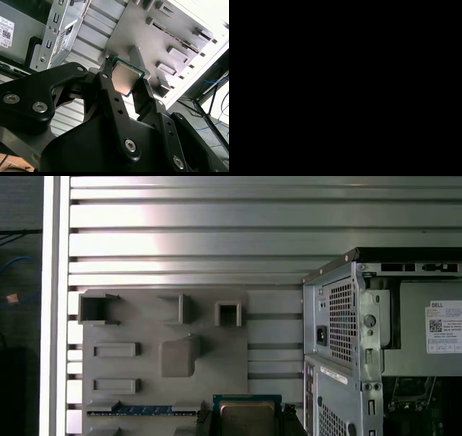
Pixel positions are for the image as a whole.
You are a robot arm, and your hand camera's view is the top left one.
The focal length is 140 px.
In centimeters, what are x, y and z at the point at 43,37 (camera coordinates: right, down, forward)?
(-10.1, -6.8, 20.0)

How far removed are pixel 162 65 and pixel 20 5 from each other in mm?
320

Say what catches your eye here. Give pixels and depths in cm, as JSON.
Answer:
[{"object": "cpu", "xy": [126, 76], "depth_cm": 15.0}]

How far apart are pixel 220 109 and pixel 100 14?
1602mm

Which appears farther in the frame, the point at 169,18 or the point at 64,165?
the point at 169,18

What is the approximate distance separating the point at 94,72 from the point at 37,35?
5.30 inches

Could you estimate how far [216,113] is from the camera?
1447 mm

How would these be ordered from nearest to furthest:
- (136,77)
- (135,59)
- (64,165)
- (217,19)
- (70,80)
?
(64,165)
(70,80)
(136,77)
(135,59)
(217,19)

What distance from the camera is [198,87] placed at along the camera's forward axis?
4.668 ft

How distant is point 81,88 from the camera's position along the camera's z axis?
10.8cm

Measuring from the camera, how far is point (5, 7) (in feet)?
0.598

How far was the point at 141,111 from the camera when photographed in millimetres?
133

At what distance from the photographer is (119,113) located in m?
0.083

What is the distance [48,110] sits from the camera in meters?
0.066

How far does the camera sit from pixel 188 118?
5.552 ft

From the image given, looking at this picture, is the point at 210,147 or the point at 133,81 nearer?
the point at 133,81

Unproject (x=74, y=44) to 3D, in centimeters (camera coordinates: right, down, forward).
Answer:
(-10.2, -10.5, 36.6)

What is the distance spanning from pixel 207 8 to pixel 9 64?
406 millimetres
